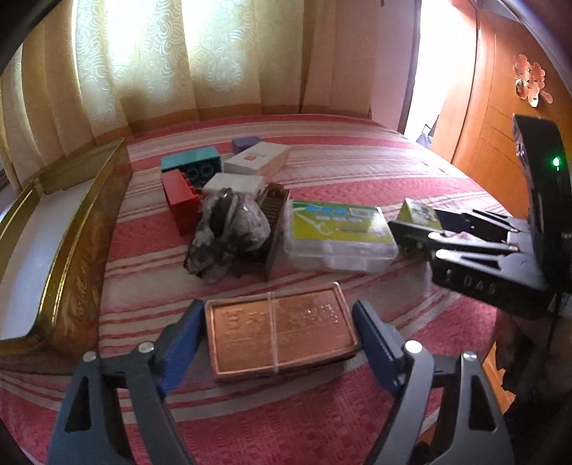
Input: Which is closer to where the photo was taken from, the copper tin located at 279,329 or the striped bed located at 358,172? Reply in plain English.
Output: It's the copper tin.
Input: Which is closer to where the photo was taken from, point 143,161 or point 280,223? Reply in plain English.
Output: It's point 280,223.
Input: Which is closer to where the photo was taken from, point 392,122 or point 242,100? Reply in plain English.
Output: It's point 242,100.
